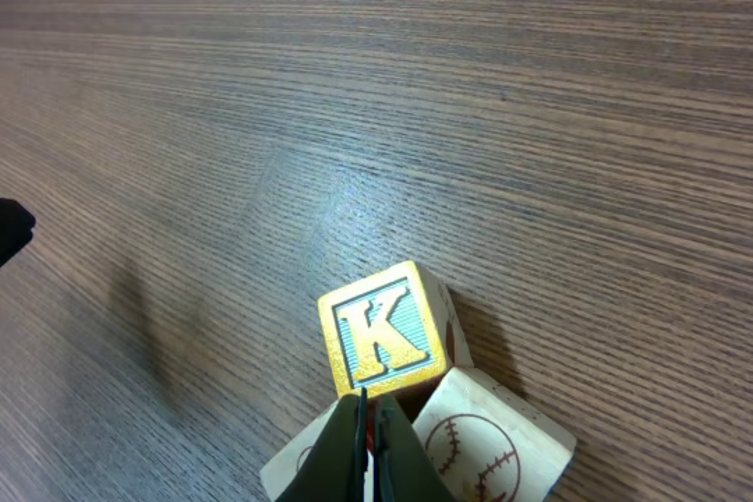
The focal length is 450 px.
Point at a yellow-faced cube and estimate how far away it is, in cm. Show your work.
Pixel: (393, 333)
Opposite edges: (371, 277), (408, 387)
Size in the image = sqrt((408 - 371)^2 + (387 - 277)^2) = 116 px
Physical size: about 2.9 cm
Depth = focal length * physical size / size in the image = 450 * 2.9 / 116 = 11.2 cm
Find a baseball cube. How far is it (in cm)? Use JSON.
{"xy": [499, 448], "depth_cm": 9.5}
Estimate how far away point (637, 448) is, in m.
0.109
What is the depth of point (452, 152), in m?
0.151
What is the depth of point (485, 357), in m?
0.129
